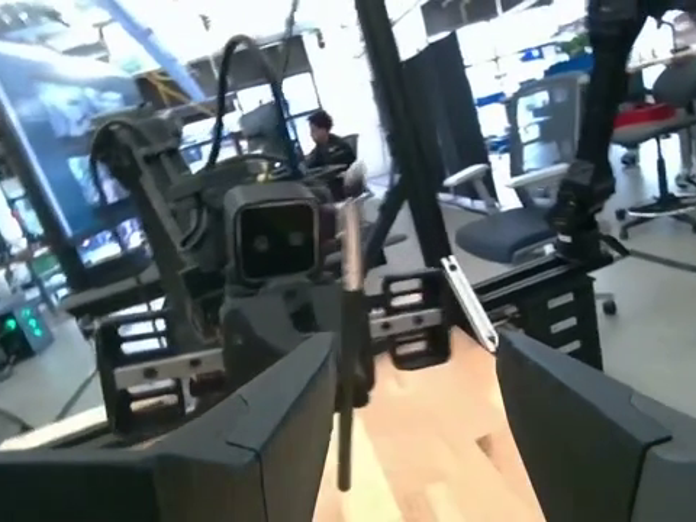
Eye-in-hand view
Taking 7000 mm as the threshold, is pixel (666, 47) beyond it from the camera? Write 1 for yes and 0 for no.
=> 0
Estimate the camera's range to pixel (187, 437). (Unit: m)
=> 0.062 m
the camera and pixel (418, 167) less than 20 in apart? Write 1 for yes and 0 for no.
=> 0
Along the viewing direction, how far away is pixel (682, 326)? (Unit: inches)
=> 73.6 in
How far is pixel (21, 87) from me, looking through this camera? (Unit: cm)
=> 98.0 cm
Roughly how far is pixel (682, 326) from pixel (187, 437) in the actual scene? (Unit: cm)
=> 230.1 cm
